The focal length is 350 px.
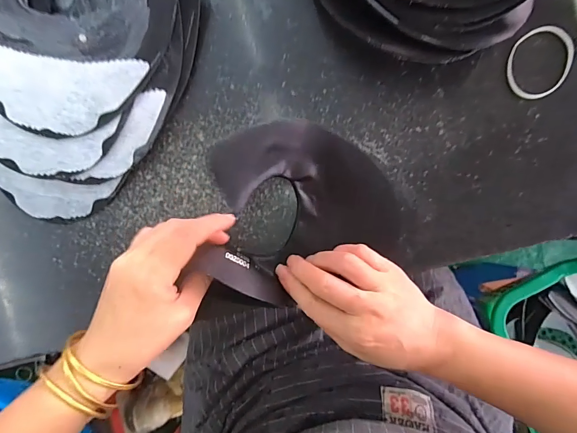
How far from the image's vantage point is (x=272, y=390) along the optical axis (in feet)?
1.221

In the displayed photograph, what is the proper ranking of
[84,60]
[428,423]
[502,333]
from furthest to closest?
1. [502,333]
2. [428,423]
3. [84,60]

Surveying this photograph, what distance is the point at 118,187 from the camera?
0.994ft

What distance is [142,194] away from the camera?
305 mm

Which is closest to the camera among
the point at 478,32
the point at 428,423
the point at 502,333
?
the point at 478,32

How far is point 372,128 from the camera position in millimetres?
296

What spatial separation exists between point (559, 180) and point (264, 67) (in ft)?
0.848

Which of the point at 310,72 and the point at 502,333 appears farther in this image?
the point at 502,333

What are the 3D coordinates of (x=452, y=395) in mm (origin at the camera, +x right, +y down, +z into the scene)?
(169, 186, 365)

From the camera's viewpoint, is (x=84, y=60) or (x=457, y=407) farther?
(x=457, y=407)

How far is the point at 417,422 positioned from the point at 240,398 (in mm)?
183

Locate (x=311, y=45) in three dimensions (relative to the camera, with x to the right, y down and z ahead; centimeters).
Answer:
(2.0, -14.3, 29.6)

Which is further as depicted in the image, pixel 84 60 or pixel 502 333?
pixel 502 333

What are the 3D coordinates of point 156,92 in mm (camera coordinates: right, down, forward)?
(-108, -101, 289)

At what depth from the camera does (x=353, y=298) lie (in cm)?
24.8

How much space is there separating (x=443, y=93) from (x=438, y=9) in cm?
6.6

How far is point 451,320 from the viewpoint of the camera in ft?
0.910

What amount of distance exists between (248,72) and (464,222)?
8.61 inches

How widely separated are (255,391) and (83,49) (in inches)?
14.11

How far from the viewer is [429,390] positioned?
36.2cm

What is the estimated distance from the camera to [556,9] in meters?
0.283

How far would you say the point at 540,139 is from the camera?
286mm

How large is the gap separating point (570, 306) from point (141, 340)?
58.9cm
